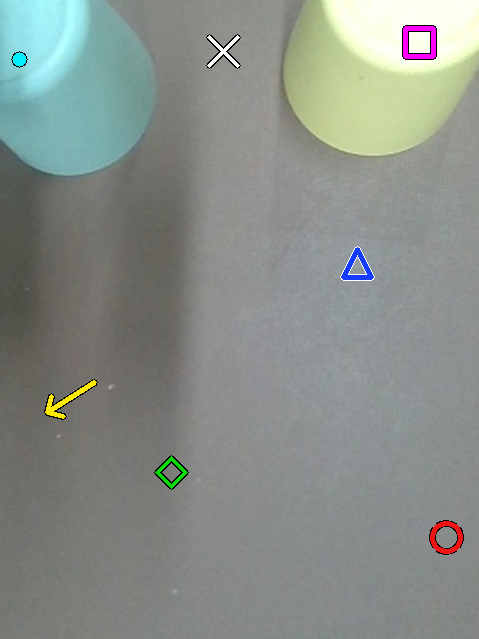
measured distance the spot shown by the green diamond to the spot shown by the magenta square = 19.4 centimeters.
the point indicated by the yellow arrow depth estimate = 28.4 centimeters.
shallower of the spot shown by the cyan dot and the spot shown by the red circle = The spot shown by the cyan dot.
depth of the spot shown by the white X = 27.4 centimeters.
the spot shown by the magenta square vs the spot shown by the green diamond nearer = The spot shown by the magenta square.
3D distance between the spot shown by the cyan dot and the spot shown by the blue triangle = 15.7 centimeters.
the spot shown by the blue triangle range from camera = 27.7 centimeters.
